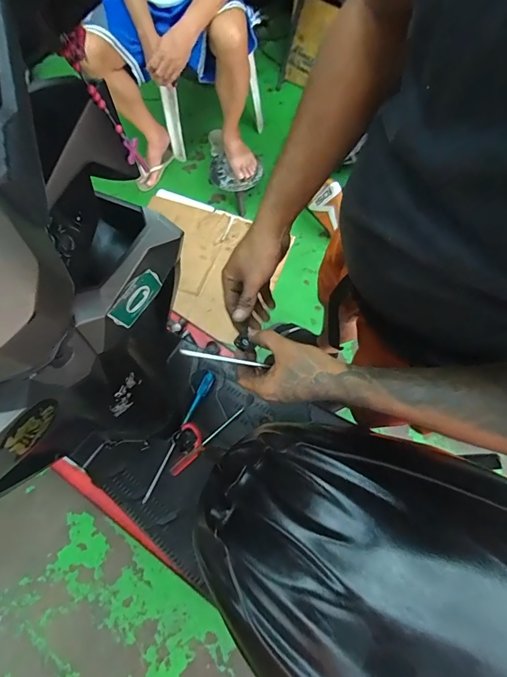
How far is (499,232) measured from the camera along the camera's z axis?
0.23 m

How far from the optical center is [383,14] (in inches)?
14.08

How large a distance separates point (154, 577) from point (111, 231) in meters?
1.09

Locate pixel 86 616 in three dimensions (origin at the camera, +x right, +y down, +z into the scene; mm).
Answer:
(-482, 800, 1083)

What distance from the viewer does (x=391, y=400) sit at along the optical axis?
39.3cm

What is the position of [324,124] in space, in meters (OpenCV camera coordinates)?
(0.077, -0.231, 0.404)

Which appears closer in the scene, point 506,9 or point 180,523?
point 506,9

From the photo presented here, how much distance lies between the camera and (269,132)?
5.560ft

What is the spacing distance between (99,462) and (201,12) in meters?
1.17

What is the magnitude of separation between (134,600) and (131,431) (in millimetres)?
677

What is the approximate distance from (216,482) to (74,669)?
110.7 centimetres

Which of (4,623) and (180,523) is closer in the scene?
(180,523)

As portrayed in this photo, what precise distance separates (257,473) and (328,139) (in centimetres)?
36.9

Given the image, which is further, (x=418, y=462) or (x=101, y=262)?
(x=101, y=262)

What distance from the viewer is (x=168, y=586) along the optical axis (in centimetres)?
112.4

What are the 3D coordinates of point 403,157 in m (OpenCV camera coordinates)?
(0.114, -0.137, 0.284)

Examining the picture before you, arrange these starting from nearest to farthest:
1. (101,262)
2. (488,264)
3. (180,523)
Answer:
1. (488,264)
2. (101,262)
3. (180,523)

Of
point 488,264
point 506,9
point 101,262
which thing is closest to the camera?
point 506,9

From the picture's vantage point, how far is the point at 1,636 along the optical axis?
41.94 inches

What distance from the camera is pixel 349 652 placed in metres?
0.30

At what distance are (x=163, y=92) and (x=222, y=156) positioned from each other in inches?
11.84

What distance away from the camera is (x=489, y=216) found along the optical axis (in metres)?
0.23

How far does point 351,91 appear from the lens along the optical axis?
393 mm
